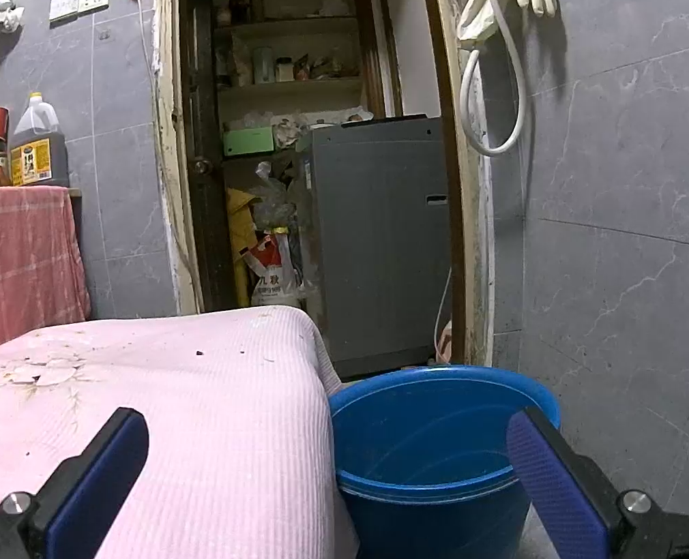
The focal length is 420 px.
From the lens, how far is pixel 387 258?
1.344 meters

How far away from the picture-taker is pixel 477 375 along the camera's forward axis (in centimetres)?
50.7

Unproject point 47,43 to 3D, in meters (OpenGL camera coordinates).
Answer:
(-0.725, 0.598, -0.720)

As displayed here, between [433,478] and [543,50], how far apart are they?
871mm

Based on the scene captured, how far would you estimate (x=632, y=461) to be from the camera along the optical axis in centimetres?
59.7

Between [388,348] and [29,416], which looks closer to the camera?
[29,416]

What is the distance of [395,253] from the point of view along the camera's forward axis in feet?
4.416

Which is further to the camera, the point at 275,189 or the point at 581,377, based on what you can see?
the point at 275,189

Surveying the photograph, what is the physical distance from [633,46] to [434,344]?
1.058 m

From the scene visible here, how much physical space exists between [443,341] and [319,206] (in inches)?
23.82

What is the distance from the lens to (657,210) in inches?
21.11

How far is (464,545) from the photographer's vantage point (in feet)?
0.993

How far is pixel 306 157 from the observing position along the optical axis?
1.345 meters

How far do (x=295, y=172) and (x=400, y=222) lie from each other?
21.61 inches

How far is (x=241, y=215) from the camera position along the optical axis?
1796 mm

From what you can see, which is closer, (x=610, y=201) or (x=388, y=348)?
(x=610, y=201)

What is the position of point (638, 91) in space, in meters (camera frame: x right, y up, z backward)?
(0.494, 0.316, -0.520)

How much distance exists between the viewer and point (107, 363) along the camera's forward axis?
1.221ft

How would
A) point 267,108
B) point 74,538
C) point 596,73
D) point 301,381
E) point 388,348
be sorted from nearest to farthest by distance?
1. point 74,538
2. point 301,381
3. point 596,73
4. point 388,348
5. point 267,108

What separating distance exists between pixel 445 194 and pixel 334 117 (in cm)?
102.7

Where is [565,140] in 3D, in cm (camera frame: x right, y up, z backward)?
(46.3, 29.2, -75.2)

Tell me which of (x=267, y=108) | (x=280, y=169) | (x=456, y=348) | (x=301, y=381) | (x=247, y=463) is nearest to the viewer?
(x=247, y=463)

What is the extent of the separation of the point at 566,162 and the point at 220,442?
0.833 m
